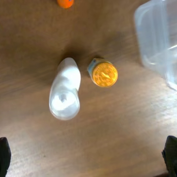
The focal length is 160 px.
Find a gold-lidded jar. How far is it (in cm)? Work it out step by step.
Position in the image: (102, 74)
Edge pixels: (96, 84), (108, 61)
Apparent span = sqrt((108 - 96)^2 + (84 - 61)^2) = 26 px
Actual span ≈ 3.9 cm
Distance = focal length * actual span / apparent span = 160 * 3.9 / 26 = 24.0 cm
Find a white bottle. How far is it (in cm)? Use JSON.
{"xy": [65, 89], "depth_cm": 16.5}
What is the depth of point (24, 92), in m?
0.290
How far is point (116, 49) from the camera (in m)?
0.287
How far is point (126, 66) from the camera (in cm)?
30.0
